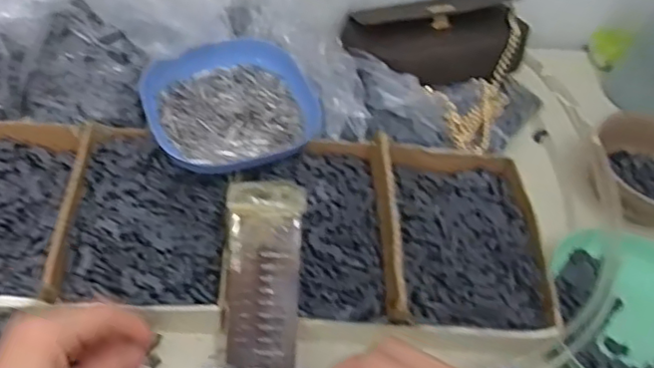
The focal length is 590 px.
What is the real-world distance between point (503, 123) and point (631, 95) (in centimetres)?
14.7

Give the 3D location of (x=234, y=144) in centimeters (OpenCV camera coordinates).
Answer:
(-8.0, -3.4, 49.5)

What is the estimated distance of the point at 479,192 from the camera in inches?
21.23

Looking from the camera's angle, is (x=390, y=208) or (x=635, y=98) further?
(x=635, y=98)

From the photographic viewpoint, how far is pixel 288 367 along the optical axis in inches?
16.22

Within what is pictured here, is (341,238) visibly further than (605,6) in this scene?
No

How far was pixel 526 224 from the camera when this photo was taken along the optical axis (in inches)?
19.81

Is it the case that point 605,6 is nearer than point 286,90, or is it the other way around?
point 286,90

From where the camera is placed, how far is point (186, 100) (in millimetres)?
508

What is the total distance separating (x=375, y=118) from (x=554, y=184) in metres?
0.18

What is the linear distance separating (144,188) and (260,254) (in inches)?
5.11

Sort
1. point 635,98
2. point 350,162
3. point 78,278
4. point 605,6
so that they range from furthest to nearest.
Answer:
point 605,6
point 635,98
point 350,162
point 78,278

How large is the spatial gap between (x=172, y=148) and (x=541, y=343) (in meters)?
0.31

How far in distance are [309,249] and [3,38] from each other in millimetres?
323

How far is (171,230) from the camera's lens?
44.7cm

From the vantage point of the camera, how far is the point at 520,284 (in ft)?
1.56

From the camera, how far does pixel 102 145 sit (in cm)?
48.4

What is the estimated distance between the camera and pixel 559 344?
1.455 feet

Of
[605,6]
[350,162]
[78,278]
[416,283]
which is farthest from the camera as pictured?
[605,6]

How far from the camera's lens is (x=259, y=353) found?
399 millimetres

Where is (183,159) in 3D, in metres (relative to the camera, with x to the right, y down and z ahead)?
(-0.118, -0.020, 0.470)

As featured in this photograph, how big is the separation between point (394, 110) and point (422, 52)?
0.233 ft

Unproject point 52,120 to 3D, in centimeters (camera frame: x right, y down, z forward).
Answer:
(-24.8, -5.7, 50.1)
